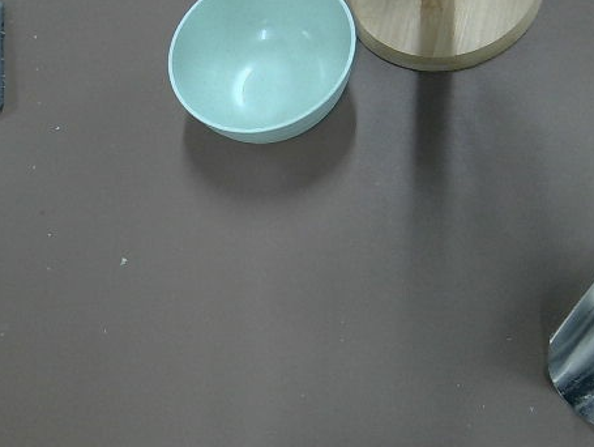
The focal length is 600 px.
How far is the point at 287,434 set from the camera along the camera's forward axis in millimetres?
386

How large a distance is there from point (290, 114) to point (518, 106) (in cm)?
16.3

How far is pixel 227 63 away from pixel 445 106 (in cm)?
16.8

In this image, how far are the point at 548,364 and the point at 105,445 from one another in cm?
29.1

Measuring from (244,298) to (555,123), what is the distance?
247mm

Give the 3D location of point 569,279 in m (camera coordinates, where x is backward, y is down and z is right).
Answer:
(-0.384, 0.035, 0.172)

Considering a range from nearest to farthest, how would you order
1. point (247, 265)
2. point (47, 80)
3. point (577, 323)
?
1. point (577, 323)
2. point (247, 265)
3. point (47, 80)

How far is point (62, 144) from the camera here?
0.495 m

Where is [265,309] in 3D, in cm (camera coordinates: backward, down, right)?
(-41.6, 5.9, -2.2)

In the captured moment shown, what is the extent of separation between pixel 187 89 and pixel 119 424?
238 mm

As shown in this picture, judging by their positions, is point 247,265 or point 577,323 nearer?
point 577,323

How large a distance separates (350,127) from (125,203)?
18.1 cm

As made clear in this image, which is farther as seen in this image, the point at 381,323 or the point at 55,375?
the point at 55,375

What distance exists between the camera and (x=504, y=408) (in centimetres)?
36.7

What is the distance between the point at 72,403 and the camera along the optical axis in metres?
0.421

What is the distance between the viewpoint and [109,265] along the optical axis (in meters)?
0.450

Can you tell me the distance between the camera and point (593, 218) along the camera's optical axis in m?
0.394

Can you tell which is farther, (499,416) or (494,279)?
(494,279)

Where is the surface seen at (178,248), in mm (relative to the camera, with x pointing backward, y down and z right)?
(-444, 19, -88)

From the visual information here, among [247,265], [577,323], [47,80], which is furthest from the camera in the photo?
[47,80]

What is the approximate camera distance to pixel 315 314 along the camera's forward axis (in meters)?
0.408

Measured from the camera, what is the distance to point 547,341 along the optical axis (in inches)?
14.75

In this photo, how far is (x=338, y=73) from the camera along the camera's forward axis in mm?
432
